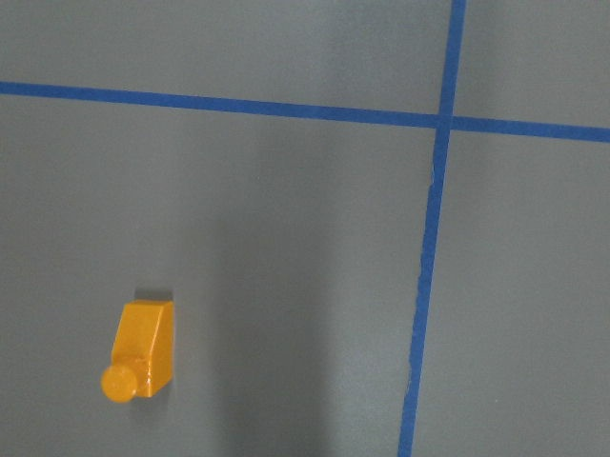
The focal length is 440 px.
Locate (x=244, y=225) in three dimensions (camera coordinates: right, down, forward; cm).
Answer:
(-4.8, -0.2, 34.4)

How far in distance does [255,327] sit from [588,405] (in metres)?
0.255

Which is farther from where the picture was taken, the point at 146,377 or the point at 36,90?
the point at 36,90

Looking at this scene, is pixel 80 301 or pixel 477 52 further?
pixel 80 301

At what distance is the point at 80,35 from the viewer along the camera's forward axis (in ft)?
1.147

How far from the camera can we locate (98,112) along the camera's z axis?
35.1 cm

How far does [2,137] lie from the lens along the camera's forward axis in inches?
14.15

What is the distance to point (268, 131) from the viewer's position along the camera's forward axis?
0.339 metres

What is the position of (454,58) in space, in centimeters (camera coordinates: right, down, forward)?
(10.9, -12.4, 32.3)

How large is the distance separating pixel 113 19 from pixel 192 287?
0.722ft

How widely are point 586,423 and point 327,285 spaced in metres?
0.218

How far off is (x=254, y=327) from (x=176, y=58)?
0.717 ft

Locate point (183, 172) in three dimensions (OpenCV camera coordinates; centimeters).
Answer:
(-9.6, -4.3, 34.6)

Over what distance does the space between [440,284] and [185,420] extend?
0.230m

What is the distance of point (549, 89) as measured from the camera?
0.318 metres

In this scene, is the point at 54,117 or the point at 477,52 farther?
the point at 54,117

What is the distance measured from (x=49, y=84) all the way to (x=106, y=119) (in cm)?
5.6

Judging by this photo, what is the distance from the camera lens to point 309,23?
1.090 ft

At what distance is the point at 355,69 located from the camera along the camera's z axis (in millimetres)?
330

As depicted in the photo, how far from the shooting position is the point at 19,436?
36.8 centimetres

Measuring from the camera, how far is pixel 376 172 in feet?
1.091
